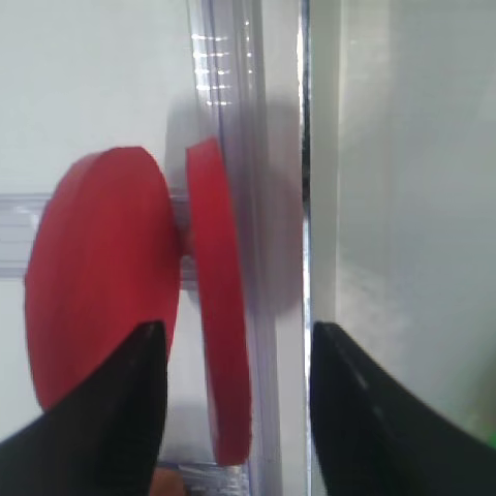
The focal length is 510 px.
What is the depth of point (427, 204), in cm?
16.5
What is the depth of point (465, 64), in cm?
14.7
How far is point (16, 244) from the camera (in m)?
0.20
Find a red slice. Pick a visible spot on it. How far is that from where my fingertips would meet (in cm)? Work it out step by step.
Where the fingertips would meet: at (238, 341), depth ~ 12.1 cm
Red slice: at (213, 219), depth ~ 10.6 cm
Forward = object depth - fingertip depth = 10.6 - 12.1 = -1.5 cm
Right of the fingertips ~ -0.5 cm
Down from the fingertips ~ -2.9 cm
Distance = sqrt(forward**2 + right**2 + down**2) = sqrt((-1.5)**2 + (-0.5)**2 + (-2.9)**2) = 3.3 cm
